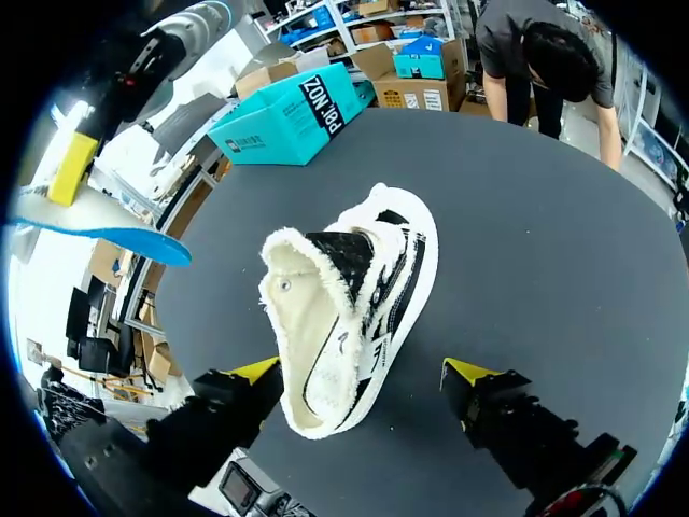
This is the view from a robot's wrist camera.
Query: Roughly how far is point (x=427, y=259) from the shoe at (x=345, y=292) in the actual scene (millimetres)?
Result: 114 mm
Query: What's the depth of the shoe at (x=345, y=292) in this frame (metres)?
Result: 0.122 m
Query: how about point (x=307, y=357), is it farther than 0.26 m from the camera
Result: nope
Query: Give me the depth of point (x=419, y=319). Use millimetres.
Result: 217 mm
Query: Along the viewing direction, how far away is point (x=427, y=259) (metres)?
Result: 0.207 m
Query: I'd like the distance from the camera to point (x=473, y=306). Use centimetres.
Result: 20.2 cm
